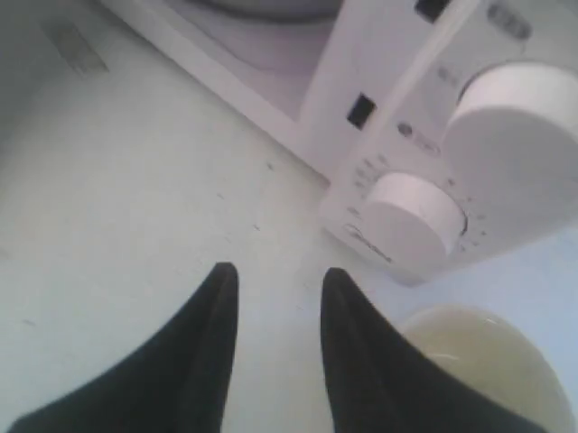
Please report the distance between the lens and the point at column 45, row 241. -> about 30.2 centimeters
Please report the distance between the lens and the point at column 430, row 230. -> about 20.1 centimeters
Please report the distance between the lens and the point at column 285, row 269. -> about 31.9 centimeters
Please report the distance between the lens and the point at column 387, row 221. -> about 21.4 centimeters
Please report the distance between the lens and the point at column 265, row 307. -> about 30.6 centimeters
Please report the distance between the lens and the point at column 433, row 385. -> about 7.6 centimeters
